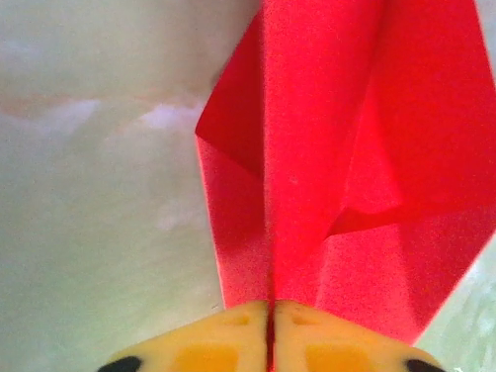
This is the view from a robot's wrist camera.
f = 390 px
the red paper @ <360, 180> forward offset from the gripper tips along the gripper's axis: 29 millimetres
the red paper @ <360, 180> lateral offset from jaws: 25 millimetres right
